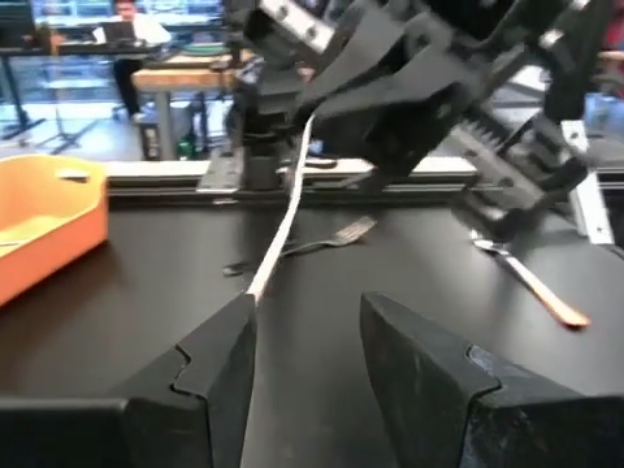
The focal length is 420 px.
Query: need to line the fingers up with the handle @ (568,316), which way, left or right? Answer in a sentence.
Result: Relative to the end effector, the handle @ (568,316) falls on the right.
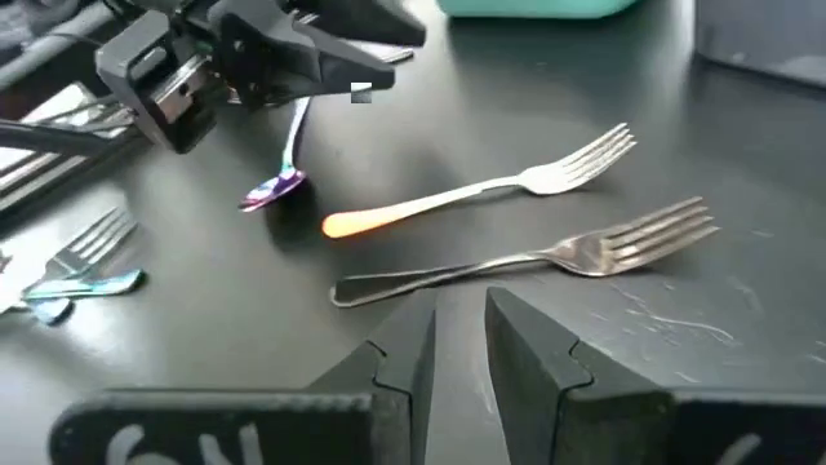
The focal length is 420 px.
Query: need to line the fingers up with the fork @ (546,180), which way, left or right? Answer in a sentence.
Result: Relative to the end effector, the fork @ (546,180) falls on the right.
